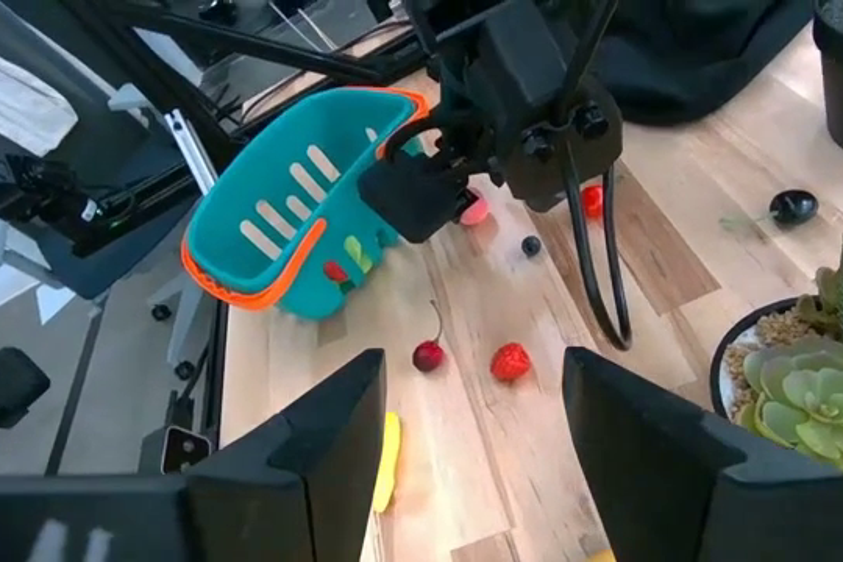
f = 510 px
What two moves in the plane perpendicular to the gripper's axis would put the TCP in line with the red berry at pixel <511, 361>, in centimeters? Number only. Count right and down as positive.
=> [4.2, 11.4]
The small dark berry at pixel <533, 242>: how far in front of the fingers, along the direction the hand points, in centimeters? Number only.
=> 29.2
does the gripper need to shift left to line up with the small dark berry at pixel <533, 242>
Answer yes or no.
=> No.
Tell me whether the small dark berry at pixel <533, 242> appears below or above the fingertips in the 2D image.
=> Above.
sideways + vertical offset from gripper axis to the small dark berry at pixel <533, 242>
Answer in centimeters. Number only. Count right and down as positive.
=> [6.8, 5.6]
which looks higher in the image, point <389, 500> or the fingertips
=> The fingertips.
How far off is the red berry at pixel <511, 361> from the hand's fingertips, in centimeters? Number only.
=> 23.8
